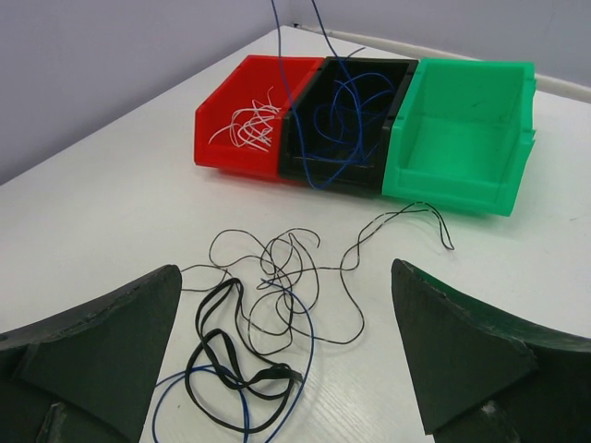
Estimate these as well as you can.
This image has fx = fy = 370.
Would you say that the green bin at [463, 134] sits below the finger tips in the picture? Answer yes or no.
No.
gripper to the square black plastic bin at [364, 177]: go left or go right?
Right.
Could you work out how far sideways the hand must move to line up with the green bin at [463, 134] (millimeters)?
Right: 211 mm.
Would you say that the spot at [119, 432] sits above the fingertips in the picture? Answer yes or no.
No.
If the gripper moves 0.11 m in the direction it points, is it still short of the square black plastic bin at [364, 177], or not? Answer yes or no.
Yes.
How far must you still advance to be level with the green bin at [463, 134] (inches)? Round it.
11 in.
